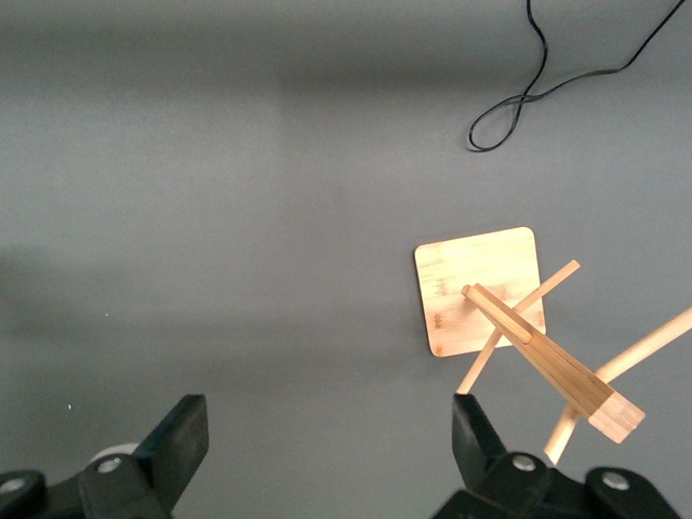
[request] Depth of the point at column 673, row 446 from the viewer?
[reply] Estimated at 60 cm.
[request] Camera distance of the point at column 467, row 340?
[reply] Estimated at 59 cm.
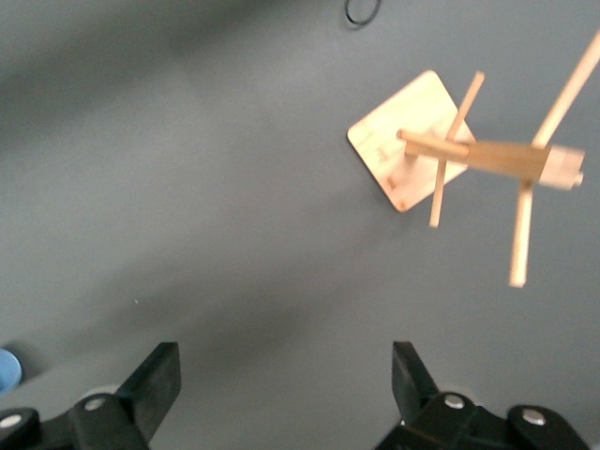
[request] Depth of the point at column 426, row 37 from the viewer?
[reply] Estimated at 54 cm.
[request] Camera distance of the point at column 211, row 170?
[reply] Estimated at 58 cm.
